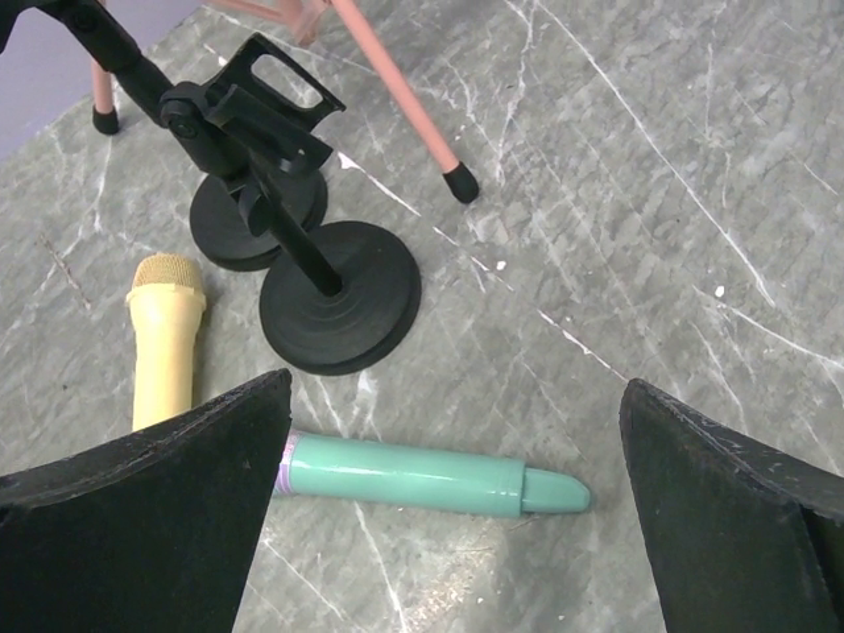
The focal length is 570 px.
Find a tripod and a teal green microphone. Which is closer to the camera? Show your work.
Tripod: pixel (340, 289), depth: about 38.5 cm
Teal green microphone: pixel (332, 467), depth: about 32.2 cm
Comparison: 32.2 < 38.5
Closer: teal green microphone
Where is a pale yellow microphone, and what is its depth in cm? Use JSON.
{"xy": [165, 300], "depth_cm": 37.9}
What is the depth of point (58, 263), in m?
0.467
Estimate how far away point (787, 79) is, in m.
0.414
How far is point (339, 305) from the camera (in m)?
0.381
